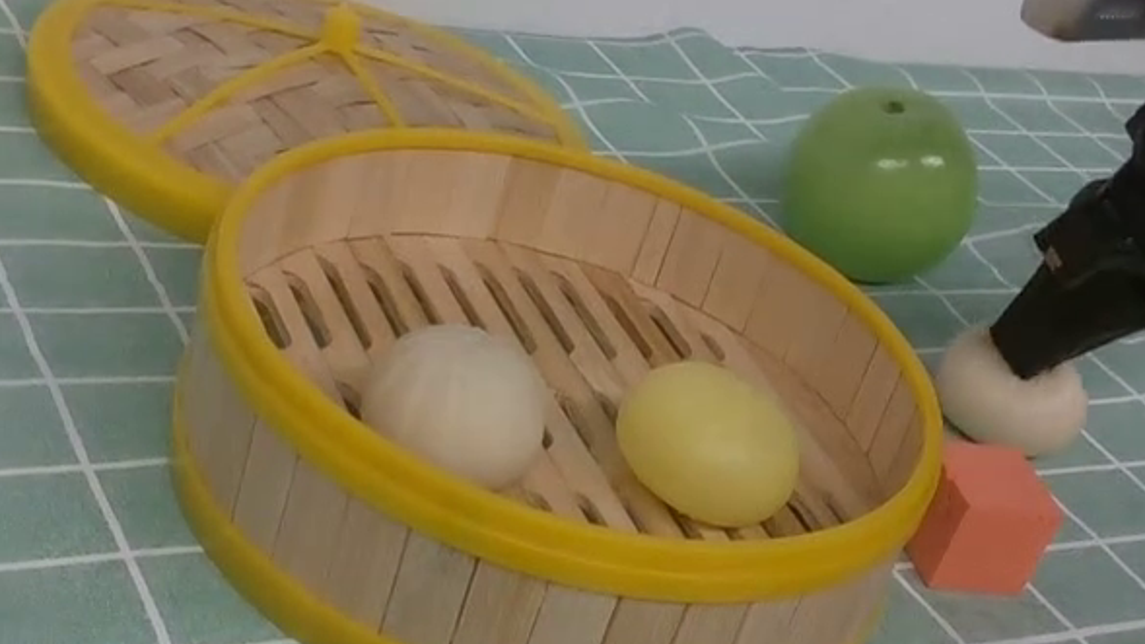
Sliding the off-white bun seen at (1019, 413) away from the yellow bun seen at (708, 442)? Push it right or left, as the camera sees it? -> Right.
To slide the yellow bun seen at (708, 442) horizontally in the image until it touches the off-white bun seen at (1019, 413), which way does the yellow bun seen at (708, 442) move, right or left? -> Right.
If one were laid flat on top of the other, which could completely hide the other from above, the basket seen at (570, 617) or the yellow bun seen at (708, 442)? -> The basket.
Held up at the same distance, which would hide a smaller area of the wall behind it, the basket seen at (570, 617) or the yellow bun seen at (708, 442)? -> The yellow bun.
